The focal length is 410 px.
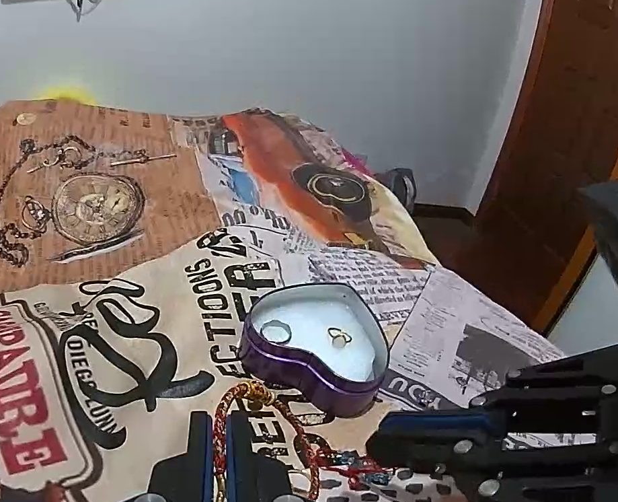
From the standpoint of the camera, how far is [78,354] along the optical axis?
245 mm

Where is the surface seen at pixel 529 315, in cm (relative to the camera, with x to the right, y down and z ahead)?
(102.6, 24.5, 169.1)

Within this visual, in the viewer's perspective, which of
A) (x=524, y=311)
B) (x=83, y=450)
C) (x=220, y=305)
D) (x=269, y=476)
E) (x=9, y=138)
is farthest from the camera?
(x=524, y=311)

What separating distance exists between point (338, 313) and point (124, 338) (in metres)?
0.165

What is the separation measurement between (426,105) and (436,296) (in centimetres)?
166.9

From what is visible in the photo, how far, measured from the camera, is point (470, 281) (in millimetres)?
1801

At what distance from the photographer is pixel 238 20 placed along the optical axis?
128.9cm

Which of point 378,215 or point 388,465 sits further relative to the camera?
point 378,215

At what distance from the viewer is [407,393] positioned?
0.282m

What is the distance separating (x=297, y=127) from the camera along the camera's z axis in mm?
843

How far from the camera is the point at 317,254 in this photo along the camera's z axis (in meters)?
0.400

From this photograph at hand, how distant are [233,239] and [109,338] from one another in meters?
0.192

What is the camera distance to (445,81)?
5.916 feet

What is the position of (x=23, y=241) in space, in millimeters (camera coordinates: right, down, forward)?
(-348, -25, 425)

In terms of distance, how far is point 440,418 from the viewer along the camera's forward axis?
15.9cm

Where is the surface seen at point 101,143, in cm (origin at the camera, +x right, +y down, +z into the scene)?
(-31.0, -17.8, 57.0)

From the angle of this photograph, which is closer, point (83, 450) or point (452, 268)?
point (83, 450)

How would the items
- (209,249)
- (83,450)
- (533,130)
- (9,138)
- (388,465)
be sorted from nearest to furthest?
(388,465) → (83,450) → (209,249) → (9,138) → (533,130)

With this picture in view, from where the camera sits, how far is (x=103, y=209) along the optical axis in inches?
20.16

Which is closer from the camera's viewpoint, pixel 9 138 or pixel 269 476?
pixel 269 476

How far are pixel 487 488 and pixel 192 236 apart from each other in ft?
1.484

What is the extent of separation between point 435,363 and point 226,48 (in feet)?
4.428

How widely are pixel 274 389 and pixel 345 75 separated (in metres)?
1.569
